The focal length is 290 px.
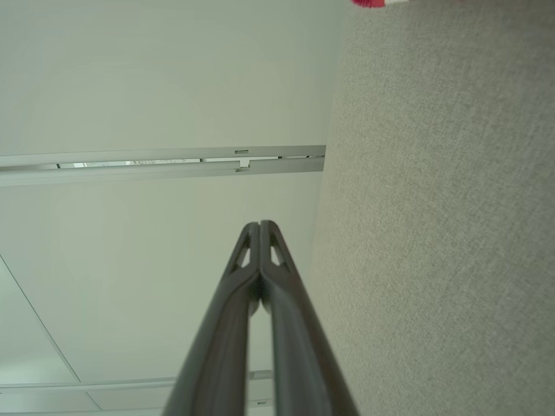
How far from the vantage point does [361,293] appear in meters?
0.302

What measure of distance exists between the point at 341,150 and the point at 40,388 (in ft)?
5.080

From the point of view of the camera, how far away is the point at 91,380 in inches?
44.54

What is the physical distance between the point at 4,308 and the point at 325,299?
1.081 m

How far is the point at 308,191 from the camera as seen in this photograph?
2.705 ft

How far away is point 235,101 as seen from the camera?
675mm

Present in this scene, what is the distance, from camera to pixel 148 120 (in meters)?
0.663

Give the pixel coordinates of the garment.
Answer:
[372, 2]

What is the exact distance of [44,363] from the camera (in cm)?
101.4

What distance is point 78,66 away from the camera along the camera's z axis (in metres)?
0.579

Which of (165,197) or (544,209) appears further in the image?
(165,197)

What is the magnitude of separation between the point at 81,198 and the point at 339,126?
708mm

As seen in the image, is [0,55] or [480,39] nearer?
[480,39]

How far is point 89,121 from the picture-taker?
0.640m

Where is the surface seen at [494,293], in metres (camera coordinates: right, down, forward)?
(0.112, 0.044, 0.155)

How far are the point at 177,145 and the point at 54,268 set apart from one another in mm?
571

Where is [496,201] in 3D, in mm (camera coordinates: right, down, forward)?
(110, -3, 151)

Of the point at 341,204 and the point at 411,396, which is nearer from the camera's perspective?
the point at 411,396
